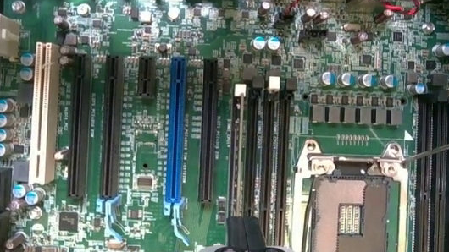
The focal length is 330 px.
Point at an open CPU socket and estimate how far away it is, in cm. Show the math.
Pixel: (357, 210)
Edge pixels: (292, 205), (406, 209)
Size in the image = sqrt((406 - 292)^2 + (209 - 205)^2) = 114 px
Physical size: about 7.6 cm
Depth = focal length * physical size / size in the image = 330 * 7.6 / 114 = 22.0 cm
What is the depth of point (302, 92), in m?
0.220
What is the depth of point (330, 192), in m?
0.218
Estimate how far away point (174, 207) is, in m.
0.201
